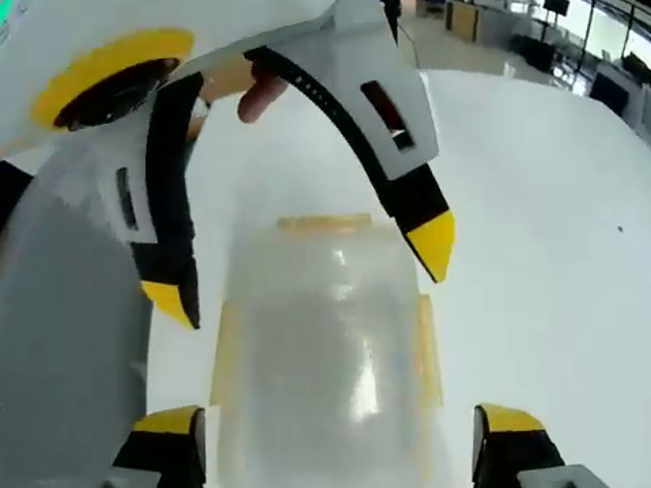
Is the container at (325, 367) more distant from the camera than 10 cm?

yes

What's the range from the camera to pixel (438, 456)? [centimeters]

approx. 14.9 cm

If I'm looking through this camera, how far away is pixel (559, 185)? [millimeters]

approx. 297 mm

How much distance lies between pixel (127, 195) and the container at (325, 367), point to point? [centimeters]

approx. 17.4 cm

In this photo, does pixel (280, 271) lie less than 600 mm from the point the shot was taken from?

yes

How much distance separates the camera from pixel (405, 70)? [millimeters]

approx. 73 mm

